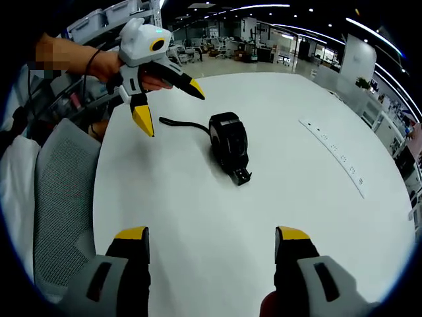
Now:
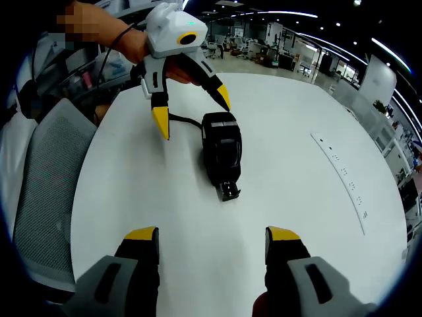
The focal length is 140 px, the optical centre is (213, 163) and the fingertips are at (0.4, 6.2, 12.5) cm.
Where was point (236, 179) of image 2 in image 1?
[245, 166]
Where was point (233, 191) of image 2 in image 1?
[245, 175]
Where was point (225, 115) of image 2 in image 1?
[229, 114]
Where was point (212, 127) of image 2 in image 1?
[222, 125]
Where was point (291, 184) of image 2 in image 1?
[290, 165]
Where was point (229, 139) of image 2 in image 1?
[237, 133]
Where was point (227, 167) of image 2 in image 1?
[236, 157]
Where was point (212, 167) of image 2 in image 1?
[225, 158]
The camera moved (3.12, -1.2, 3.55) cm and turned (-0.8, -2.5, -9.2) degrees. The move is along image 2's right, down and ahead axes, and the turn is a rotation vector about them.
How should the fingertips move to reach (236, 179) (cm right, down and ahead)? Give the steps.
Same point in image 1: (245, 166)
Lens distortion: small
Without the rotation = (245, 166) rotated by (0.8, 2.5, 9.2) degrees = (251, 170)
Parallax in x = 251 - 236 = 15 px
Pixels from centre = 251 - 213 = 38 px
Depth = (focal length · move right - pixels from centre · move ahead) / parallax = (140 · 3.12 - 38 · 3.55) / 15 = (436.8 - 134.9) / 15 = 301.9 / 15 = 20.1 cm
Right of the camera = (x - centre x) · depth / focal length = (236 - 213) · 20.1 / 140 = 3.3 cm
Down from the camera = (y - centre y) · depth / focal length = (179 - 163) · 20.1 / 140 = 2.3 cm
From the fingertips = (right, down, depth) - fingertips = (3.3, 2.3, 20.1) - (0.4, 6.2, 12.5) = (2.9, -3.9, 7.6) cm
Would closing now pinch that exact spot? no
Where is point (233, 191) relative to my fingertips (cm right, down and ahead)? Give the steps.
Same point in image 1: (245, 175)
Lens distortion: small
Without the rotation = (245, 175) rotated by (0.8, 2.5, 9.2) degrees = (249, 179)
Parallax in x = 249 - 233 = 16 px
Pixels from centre = 249 - 213 = 36 px
Depth = (focal length · move right - pixels from centre · move ahead) / parallax = (140 · 3.12 - 36 · 3.55) / 16 = (436.8 - 127.8) / 16 = 309 / 16 = 19.3 cm
Right of the camera ≈ 2.7 cm
Down from the camera ≈ 4.0 cm
From the fingertips = (right, down, depth) - fingertips = (2.7, 4.0, 19.3) - (0.4, 6.2, 12.5) = (2.3, -2.2, 6.8) cm
Would closing now pinch that exact spot? no
